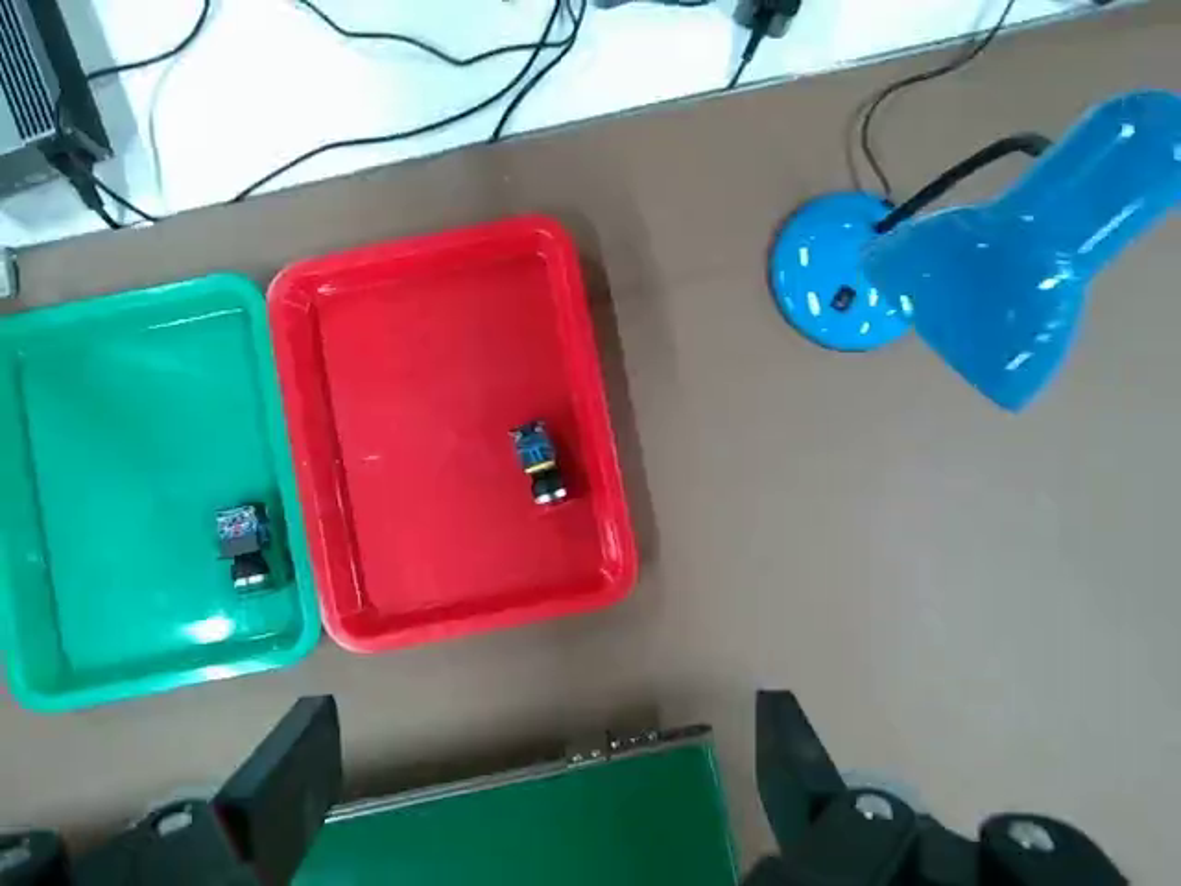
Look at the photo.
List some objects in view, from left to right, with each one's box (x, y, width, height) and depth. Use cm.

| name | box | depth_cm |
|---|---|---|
| green plastic tray | [0, 275, 319, 436] | 62.0 |
| small toy car | [216, 504, 55, 87] | 58.6 |
| red plastic tray | [268, 216, 369, 436] | 62.1 |
| green board | [293, 740, 443, 146] | 53.7 |
| small toy car | [509, 421, 59, 83] | 58.1 |
| blue desk lamp | [769, 90, 412, 322] | 31.8 |

